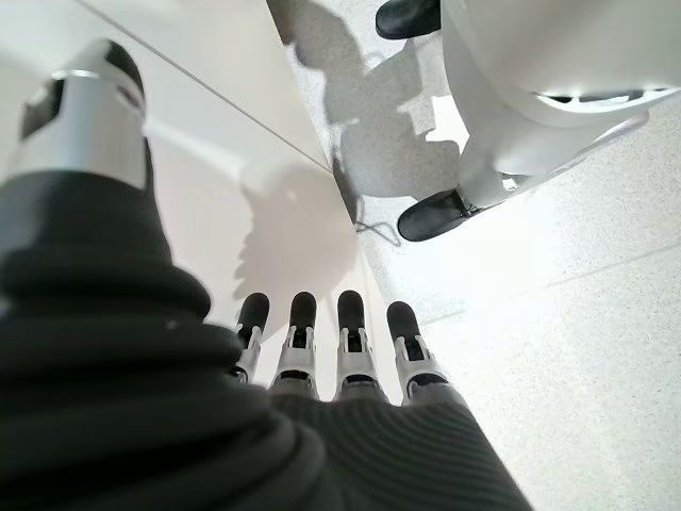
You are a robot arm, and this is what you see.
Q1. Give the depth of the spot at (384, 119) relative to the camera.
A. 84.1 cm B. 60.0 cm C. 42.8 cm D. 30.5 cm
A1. B

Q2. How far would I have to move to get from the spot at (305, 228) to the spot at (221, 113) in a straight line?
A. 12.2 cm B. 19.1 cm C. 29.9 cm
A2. A

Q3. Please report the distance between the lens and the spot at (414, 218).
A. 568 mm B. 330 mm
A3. A

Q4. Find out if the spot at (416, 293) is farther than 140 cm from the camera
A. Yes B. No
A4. B

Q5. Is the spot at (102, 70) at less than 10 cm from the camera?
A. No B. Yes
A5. B

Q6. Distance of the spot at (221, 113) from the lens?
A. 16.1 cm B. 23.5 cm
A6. B

